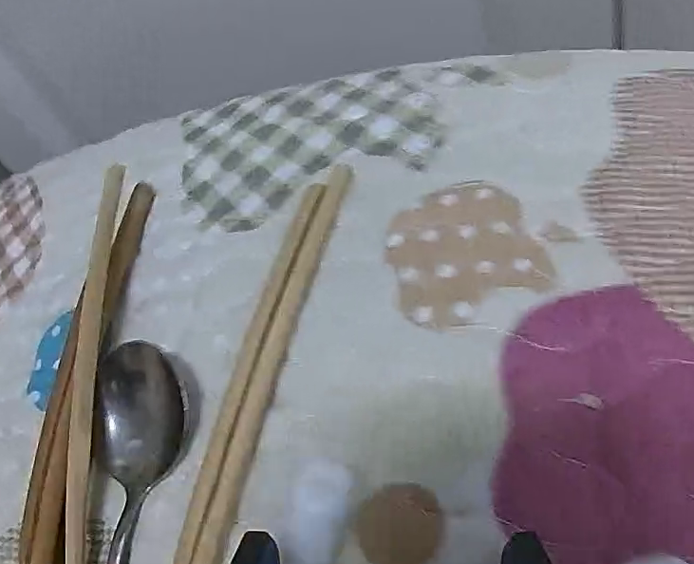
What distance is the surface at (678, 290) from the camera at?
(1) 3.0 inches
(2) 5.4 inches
(2) 5.4 inches
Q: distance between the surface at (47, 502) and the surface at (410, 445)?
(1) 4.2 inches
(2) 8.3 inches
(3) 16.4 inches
(1) 4.2 inches
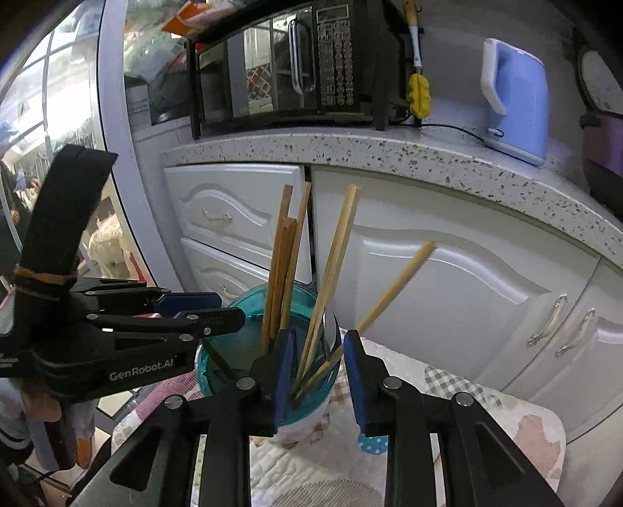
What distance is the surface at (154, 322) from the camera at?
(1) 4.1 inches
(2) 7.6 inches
(1) 4.1 inches
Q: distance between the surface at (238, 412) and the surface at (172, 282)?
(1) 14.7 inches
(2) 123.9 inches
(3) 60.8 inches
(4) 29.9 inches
(4) 29.9 inches
